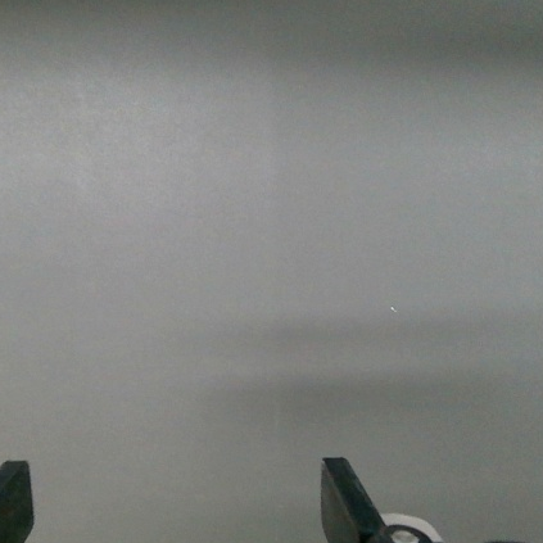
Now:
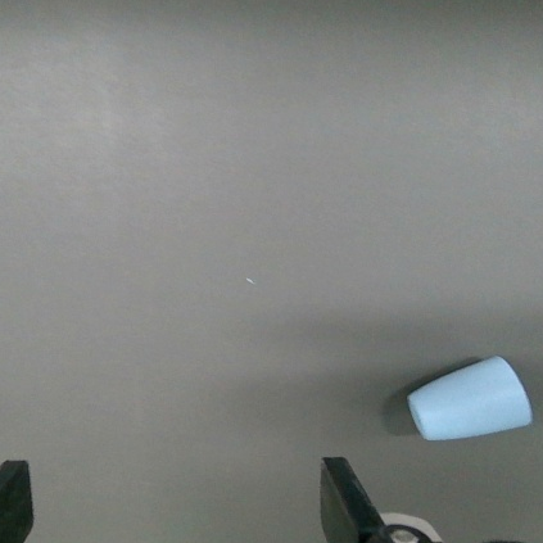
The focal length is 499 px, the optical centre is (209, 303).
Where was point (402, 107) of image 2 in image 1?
out of view
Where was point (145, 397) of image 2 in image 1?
[287, 423]
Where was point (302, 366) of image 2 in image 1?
[440, 392]
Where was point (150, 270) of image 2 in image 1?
[299, 299]
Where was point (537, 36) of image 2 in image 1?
out of view
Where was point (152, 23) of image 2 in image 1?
[314, 64]
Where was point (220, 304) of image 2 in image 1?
[364, 333]
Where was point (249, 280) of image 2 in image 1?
[394, 309]
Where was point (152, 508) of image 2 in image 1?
[285, 533]
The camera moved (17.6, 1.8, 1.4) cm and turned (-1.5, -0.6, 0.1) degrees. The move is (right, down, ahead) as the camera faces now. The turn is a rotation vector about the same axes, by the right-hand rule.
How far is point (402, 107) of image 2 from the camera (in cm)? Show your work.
In image 1: out of view, so can't triangulate
Estimated depth ≈ 52.1 cm
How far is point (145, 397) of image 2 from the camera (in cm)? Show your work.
In image 1: (287, 423)
Lens distortion: small
With the camera's turn undone = (287, 423) rotated by (1.5, 0.6, -0.1) degrees = (292, 409)
Disparity in x = 292 - 145 = 147 px
Pixels from centre = 292 - 209 = 83 px
Depth = (focal length * move right - pixels from centre * move ahead) / disparity = (499 * 17.6 - 83 * 1.4) / 147 = (8782.4 - 116.2) / 147 = 8666.2 / 147 = 59.0 cm
